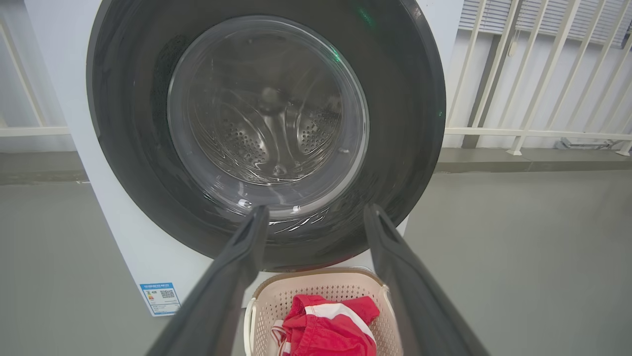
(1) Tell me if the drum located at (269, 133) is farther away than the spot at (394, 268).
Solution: yes
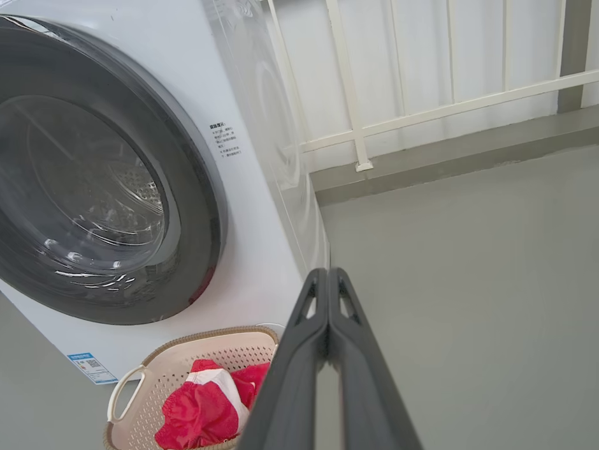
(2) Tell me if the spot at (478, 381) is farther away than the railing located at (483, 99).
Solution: no
